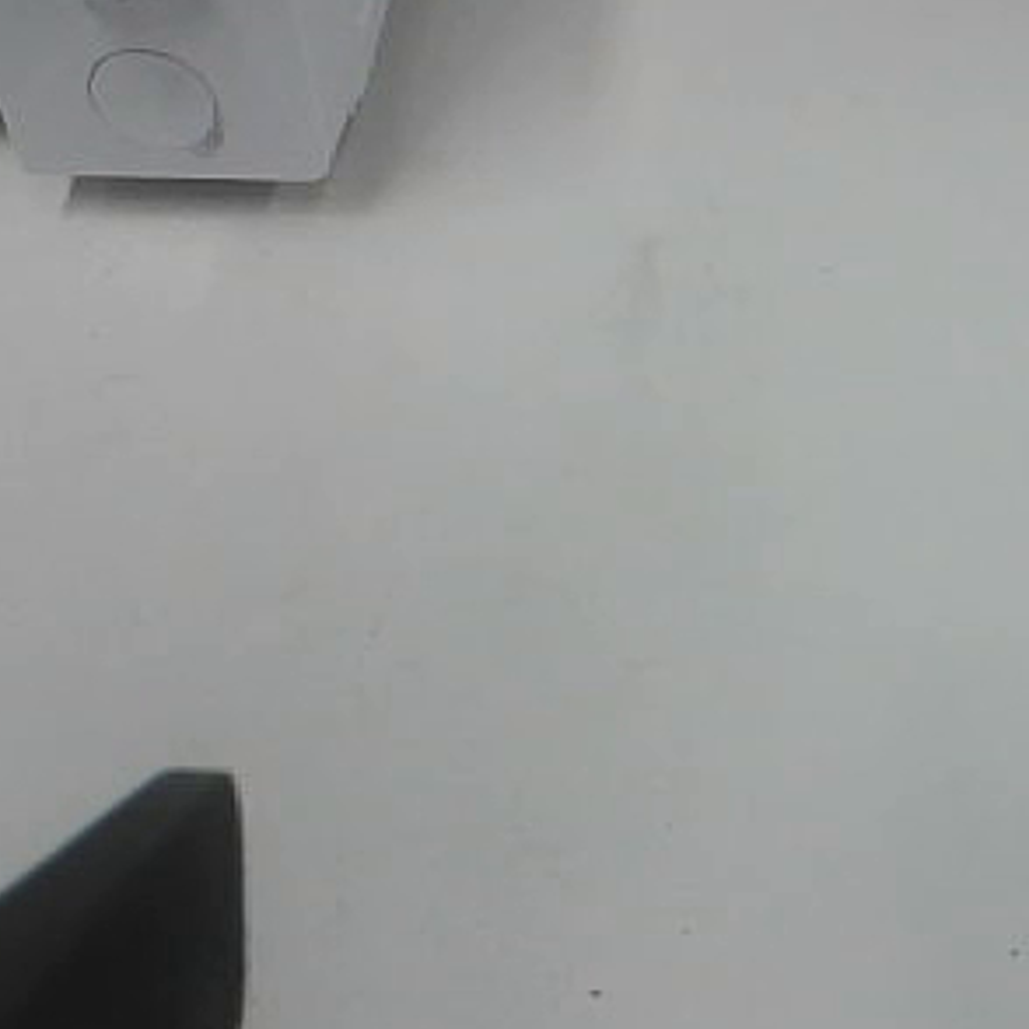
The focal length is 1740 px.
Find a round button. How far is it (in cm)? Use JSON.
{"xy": [148, 92], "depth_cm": 50.0}
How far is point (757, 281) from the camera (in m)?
0.512
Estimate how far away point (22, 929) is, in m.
0.095
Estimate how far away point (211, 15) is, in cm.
48.1
